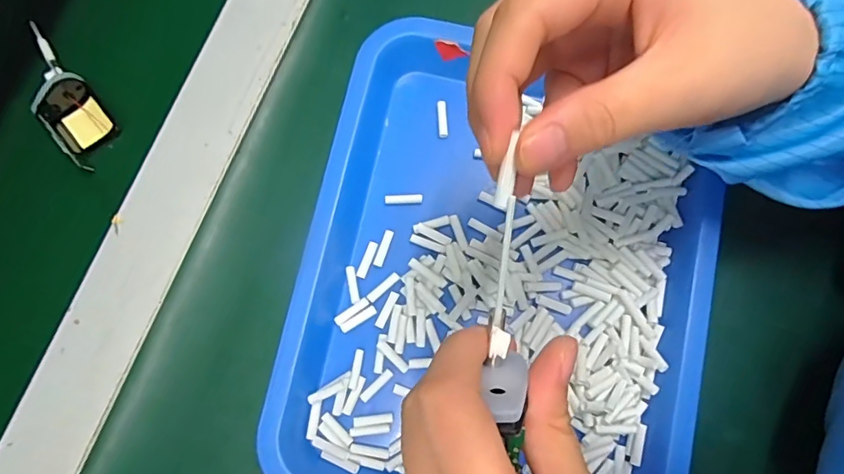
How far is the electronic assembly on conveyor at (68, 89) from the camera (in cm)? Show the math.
Edges: (29, 21), (115, 136)
Physical size ≈ 9.1 cm
Size in pixels = √((115 − 29)² + (136 − 21)²) = 144 px
Focal length ≈ 510 px
Distance = focal length × physical size ÷ size in pixels = 510 × 9.1 ÷ 144 = 32.2 cm
